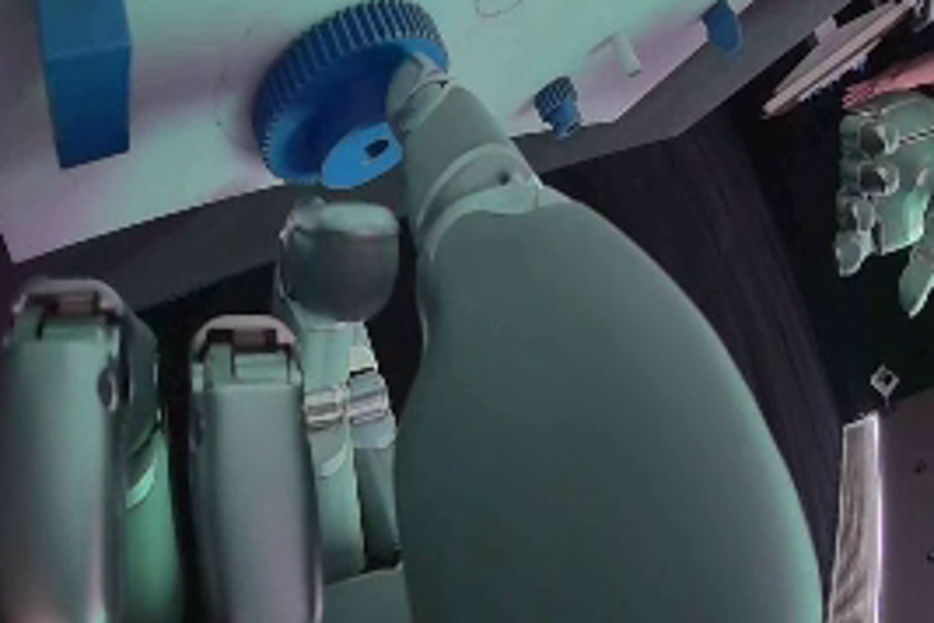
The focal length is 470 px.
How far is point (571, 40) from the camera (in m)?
0.193
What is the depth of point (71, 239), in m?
0.118
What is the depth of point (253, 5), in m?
0.091
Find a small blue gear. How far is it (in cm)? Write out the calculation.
Pixel: (320, 113)
Edges: (300, 180), (389, 1)
Size in pixels = sqrt((389 - 300)**2 + (180 - 1)**2) = 200 px
Real size ~ 5.0 cm
Depth = focal length * real size / size in pixels = 470 * 5.0 / 200 = 11.8 cm
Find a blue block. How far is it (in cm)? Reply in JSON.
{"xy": [82, 1], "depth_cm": 4.9}
